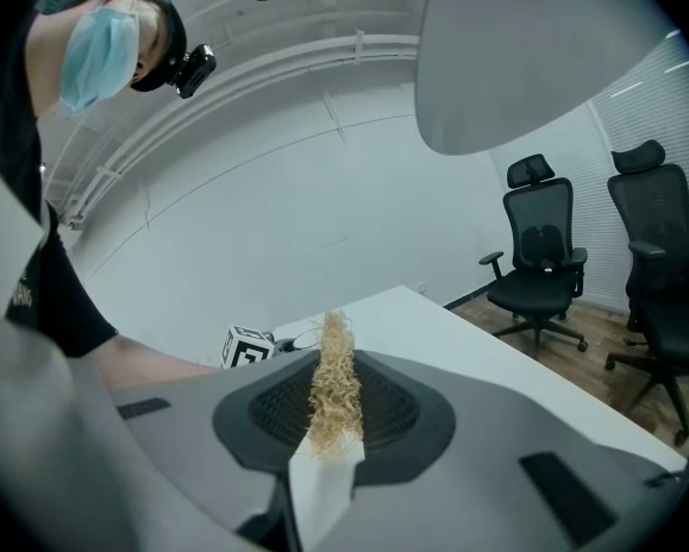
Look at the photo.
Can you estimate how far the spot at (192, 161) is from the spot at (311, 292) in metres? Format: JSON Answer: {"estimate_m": 1.99}
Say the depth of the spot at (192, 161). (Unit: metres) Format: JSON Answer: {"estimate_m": 1.38}
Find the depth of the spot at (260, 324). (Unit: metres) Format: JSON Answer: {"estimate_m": 1.70}
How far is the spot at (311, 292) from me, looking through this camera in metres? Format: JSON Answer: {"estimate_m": 1.68}
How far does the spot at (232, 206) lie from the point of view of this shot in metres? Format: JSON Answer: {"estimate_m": 1.50}
